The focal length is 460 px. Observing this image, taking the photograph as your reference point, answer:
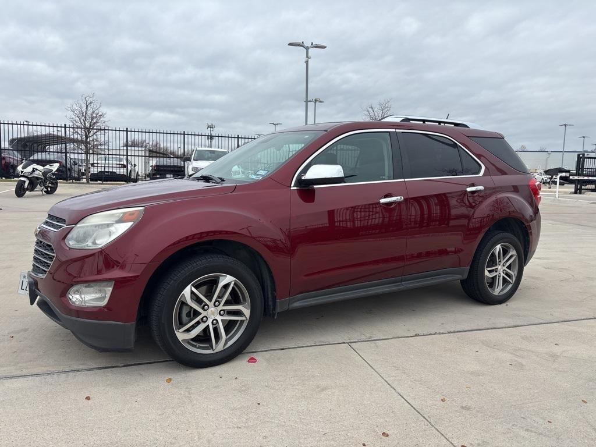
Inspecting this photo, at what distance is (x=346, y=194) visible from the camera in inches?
139

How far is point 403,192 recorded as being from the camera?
12.5 ft

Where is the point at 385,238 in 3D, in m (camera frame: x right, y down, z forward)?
(0.70, 0.12, 3.71)

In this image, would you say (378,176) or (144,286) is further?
(378,176)

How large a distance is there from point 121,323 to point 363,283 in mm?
1839

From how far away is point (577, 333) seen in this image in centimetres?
388

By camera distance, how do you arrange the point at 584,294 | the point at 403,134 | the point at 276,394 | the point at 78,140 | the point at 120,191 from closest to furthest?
the point at 276,394 < the point at 120,191 < the point at 403,134 < the point at 584,294 < the point at 78,140

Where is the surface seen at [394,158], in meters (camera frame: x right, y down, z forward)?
(0.82, -0.56, 3.93)

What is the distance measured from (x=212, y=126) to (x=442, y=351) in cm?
3962

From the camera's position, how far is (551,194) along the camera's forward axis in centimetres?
2409

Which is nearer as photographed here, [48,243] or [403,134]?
[48,243]

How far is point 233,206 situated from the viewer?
312 cm

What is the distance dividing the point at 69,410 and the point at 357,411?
5.28 feet

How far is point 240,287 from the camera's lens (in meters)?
3.13

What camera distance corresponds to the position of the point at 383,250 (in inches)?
146

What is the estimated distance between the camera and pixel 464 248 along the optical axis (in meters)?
4.21

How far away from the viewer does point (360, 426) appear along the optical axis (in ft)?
8.11

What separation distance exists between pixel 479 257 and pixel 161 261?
297cm

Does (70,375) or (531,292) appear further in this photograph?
(531,292)

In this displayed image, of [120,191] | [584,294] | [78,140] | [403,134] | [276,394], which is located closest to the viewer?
[276,394]

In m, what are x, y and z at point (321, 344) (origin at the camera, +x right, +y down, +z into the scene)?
(0.18, 0.93, 3.56)

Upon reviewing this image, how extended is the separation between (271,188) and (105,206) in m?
1.10

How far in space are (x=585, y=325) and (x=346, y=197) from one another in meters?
2.50
